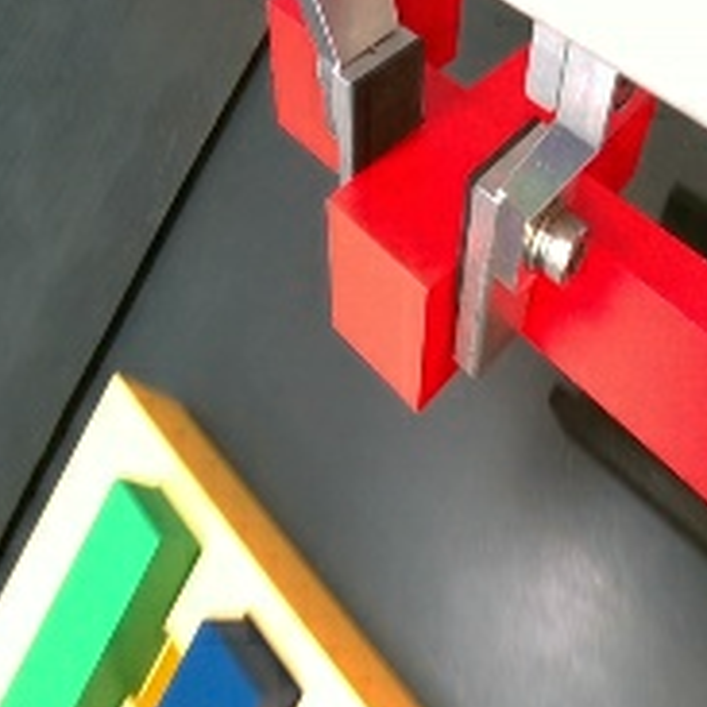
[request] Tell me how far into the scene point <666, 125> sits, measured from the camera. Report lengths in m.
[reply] 0.286 meters
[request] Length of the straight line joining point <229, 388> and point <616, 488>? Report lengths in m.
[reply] 0.222 meters
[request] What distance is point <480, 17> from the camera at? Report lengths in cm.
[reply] 34.7 centimeters
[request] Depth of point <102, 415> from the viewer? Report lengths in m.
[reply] 0.333 meters
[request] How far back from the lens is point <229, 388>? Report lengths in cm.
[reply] 36.9 centimeters
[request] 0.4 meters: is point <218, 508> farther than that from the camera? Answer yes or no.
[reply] No
